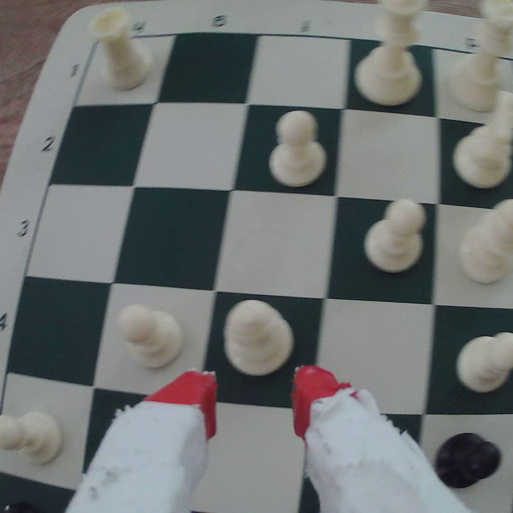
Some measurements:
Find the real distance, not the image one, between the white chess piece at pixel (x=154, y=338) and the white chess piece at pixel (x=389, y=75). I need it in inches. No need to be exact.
5

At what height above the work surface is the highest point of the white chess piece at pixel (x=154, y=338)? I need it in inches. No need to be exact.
1

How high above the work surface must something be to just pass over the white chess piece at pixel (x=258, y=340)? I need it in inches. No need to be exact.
1

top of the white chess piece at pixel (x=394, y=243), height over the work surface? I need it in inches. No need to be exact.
1

